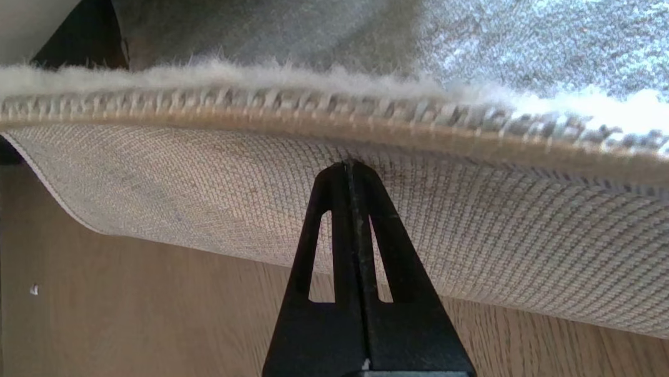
| the spot at (5,290) → the floor seen at (162,327) length | 381 mm |
| range delta the spot at (32,370) minus the spot at (256,357) | 194 mm |
| the floor seen at (162,327) distance to camera | 387 mm |
| foreground pick, the spot at (324,4) vs the spot at (116,0) | the spot at (324,4) |
| the spot at (366,22) distance to camera | 281 mm |
